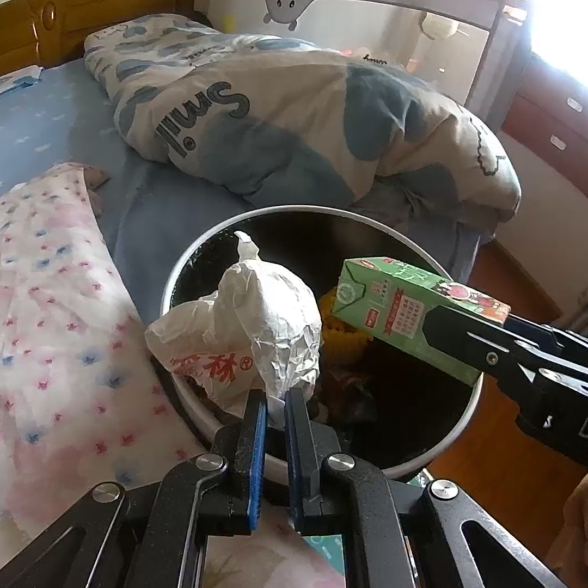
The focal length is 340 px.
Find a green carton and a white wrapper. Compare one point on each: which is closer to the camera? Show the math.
Green carton: at (385, 298), depth ≈ 14.7 cm
White wrapper: at (249, 335), depth ≈ 11.6 cm
Compare the depths: 11.6 < 14.7
Closer: white wrapper
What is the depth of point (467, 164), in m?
0.362
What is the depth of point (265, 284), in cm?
12.1
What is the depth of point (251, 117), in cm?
33.7
